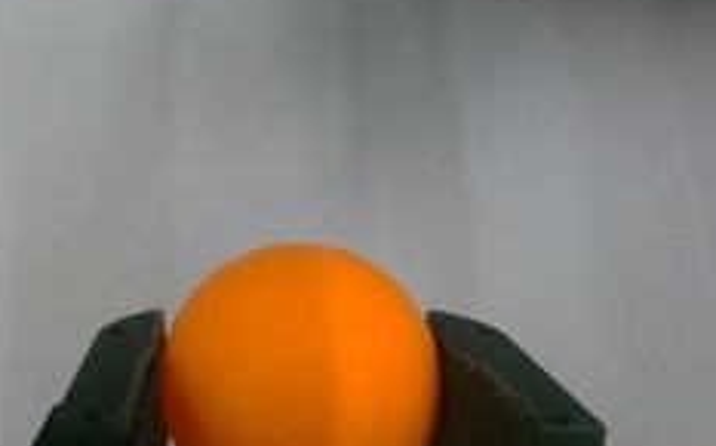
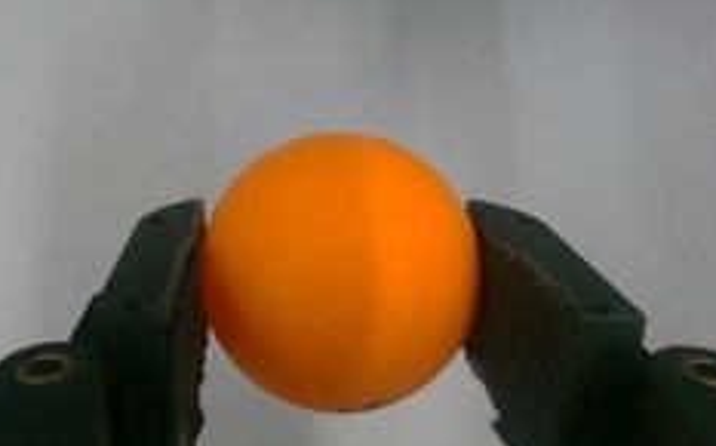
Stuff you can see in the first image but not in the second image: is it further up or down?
Up.
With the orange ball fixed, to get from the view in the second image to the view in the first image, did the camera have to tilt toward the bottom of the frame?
No.
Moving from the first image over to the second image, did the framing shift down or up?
Down.
